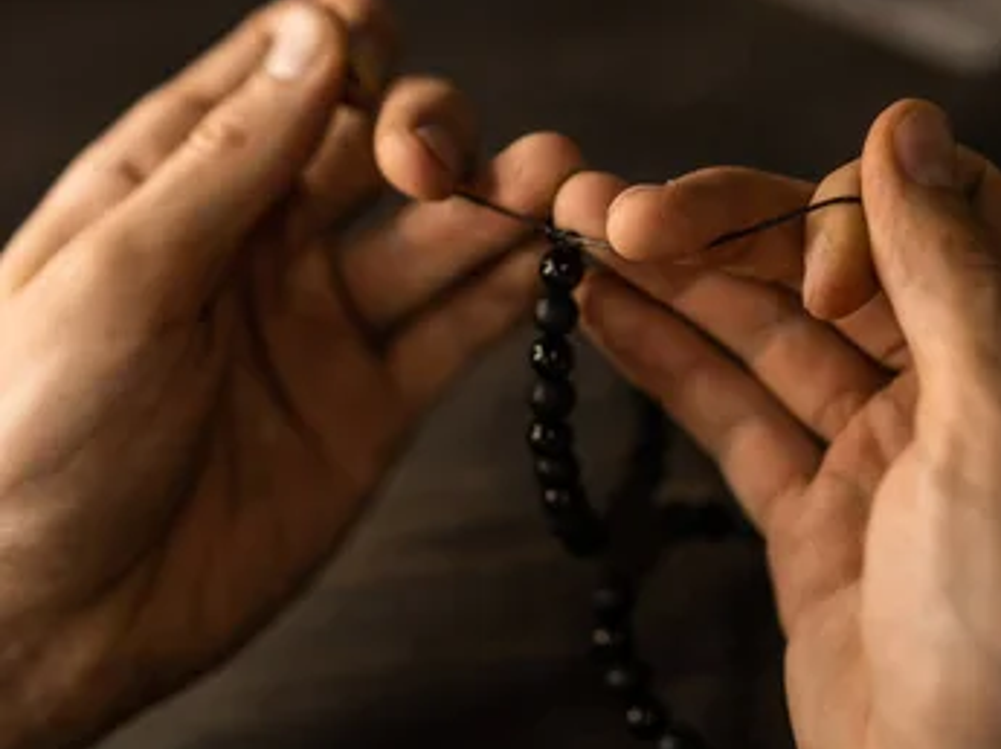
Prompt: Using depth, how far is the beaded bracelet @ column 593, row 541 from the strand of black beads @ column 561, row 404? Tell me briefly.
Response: About 35 millimeters, straight-line.

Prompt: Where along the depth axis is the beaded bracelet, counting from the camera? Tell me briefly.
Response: Depth: 573 millimeters.

